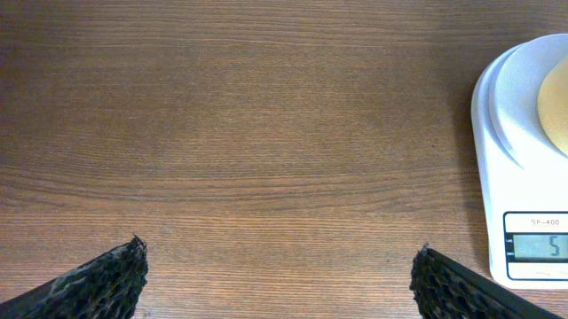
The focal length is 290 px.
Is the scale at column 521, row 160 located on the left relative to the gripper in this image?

no

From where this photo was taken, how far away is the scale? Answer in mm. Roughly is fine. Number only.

239

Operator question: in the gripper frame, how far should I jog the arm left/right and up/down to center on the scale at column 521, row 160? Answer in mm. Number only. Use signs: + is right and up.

(199, -34)

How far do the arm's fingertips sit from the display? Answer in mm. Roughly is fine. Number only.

253

